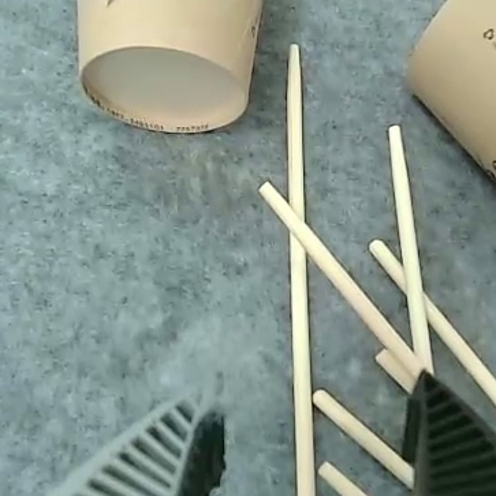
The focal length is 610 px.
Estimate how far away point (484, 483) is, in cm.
9.8
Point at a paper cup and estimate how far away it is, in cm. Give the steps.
Position in the image: (166, 38)
Endpoints: (78, 53), (253, 53)
Apparent size = 253 - 78 = 175 px
True size: about 5.3 cm
Depth = focal length * true size / apparent size = 610 * 5.3 / 175 = 18.5 cm
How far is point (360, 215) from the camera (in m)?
0.223
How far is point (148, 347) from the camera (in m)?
0.196
